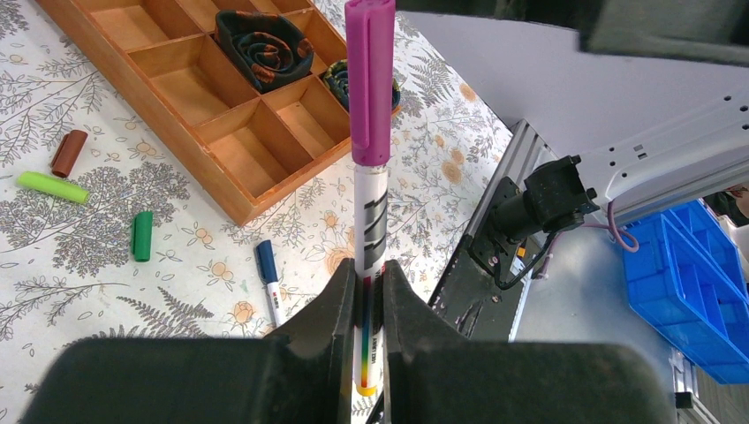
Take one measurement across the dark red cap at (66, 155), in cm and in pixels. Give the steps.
Physical size ≈ 4.3 cm
Edge pixels: (56, 176), (79, 130)
Apparent size = √((79 - 56)² + (176 - 130)²) = 51 px
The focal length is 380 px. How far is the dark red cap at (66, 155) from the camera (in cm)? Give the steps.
Depth = focal length × physical size / apparent size = 380 × 4.3 / 51 = 32.0 cm
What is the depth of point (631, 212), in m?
0.759
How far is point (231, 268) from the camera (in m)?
0.346
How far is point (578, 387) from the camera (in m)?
0.031
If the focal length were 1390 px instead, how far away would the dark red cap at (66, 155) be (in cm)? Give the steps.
Depth = focal length × physical size / apparent size = 1390 × 4.3 / 51 = 117.2 cm
